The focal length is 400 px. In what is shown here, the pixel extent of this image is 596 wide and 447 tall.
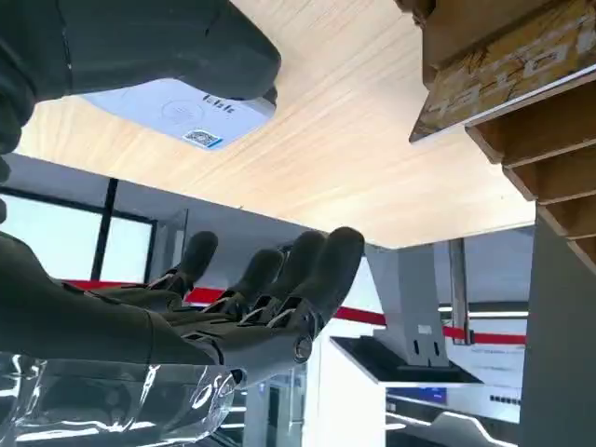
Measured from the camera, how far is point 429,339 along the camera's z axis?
1395 millimetres

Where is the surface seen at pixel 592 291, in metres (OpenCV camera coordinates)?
(0.163, 0.038, 0.230)

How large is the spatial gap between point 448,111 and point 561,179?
81 mm

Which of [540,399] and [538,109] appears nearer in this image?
[538,109]

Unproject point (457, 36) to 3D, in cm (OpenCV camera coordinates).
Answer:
(5.1, -6.0, 13.3)

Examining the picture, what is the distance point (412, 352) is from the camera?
1335 millimetres

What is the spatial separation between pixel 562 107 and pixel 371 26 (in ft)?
0.38

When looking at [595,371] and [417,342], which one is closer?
[595,371]

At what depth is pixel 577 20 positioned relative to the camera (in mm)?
97

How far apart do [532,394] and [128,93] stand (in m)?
0.30

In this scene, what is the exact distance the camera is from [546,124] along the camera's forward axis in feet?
0.49

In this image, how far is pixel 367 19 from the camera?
21.7 centimetres

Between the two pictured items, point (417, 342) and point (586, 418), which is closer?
point (586, 418)

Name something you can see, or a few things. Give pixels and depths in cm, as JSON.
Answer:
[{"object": "card", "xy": [535, 60], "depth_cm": 9.8}]

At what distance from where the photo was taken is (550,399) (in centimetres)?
22.0

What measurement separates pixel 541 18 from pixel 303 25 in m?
0.14

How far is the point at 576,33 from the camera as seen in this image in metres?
0.09

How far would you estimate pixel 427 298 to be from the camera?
145.1 centimetres
